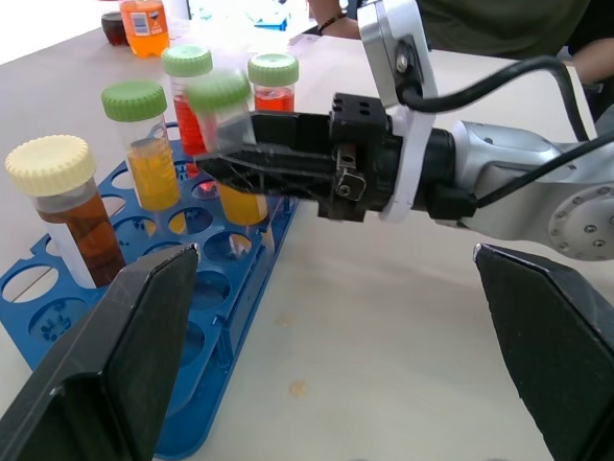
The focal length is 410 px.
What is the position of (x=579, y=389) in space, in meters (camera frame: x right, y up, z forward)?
(0.045, -0.026, 0.067)

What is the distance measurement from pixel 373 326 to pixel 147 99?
188 mm

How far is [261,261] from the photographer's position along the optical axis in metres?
0.255

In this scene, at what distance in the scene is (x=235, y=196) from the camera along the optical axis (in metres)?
0.237

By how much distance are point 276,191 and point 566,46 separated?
0.937 m

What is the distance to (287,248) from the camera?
316 millimetres

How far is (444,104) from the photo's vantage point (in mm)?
179

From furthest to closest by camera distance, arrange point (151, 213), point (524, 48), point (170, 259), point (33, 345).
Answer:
point (524, 48)
point (151, 213)
point (33, 345)
point (170, 259)

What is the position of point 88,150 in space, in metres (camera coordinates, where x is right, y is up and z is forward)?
(-0.102, 0.037, 0.190)

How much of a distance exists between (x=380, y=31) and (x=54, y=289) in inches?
8.15

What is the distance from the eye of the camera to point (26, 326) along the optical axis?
197 mm

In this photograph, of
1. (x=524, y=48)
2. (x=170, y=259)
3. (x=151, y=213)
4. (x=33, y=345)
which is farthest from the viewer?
(x=524, y=48)

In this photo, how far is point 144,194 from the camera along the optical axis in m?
0.258

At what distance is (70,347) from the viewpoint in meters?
0.061

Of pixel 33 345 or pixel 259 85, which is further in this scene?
pixel 259 85

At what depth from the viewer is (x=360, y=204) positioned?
21.8cm

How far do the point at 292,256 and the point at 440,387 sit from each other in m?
0.137

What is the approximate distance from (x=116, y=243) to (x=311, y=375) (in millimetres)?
131

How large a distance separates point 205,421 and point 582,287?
7.12 inches

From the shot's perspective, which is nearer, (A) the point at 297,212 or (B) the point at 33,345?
(B) the point at 33,345

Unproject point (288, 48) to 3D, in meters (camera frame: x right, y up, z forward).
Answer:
(-0.033, 0.324, 0.736)

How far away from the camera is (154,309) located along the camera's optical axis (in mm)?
73
